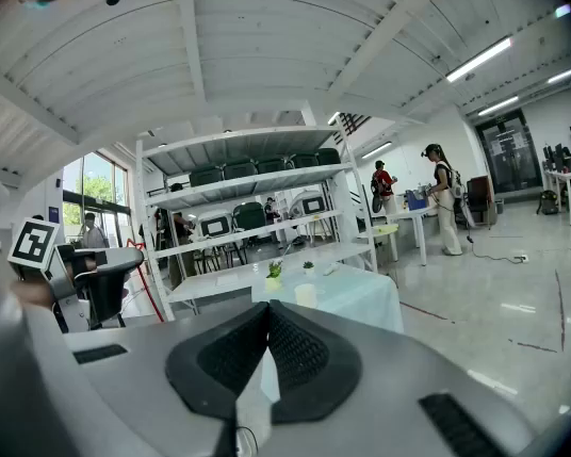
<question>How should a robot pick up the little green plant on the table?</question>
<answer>Grip it gently by its pot and keep it upright so the leaves aren't crushed.</answer>
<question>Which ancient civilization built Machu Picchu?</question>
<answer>The Inca</answer>
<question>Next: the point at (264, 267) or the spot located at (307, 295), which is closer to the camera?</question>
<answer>I'd say the spot located at (307, 295).</answer>
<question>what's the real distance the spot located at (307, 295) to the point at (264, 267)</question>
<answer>Somewhere around 2.9ft.</answer>
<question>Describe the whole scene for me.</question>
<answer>This is a wide-angle view of a bright indoor workspace with a white ceiling and a shiny floor, seen from behind a dark gripper. A covered table with a small plant stands in front of a large white shelving unit. Several people are around the room, including two near a white table on the right.</answer>
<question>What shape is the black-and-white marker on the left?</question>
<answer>Square</answer>
